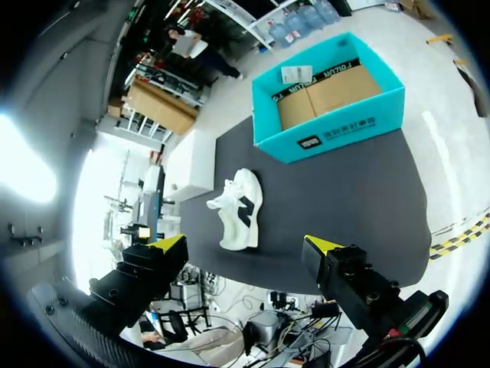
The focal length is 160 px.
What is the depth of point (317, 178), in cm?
43.3
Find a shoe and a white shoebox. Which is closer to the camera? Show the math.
Shoe: pixel (239, 203), depth ≈ 52.5 cm
White shoebox: pixel (189, 174), depth ≈ 70.1 cm
Depths: 52.5 < 70.1
Answer: shoe
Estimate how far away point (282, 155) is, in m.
0.460
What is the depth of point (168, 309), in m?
1.769
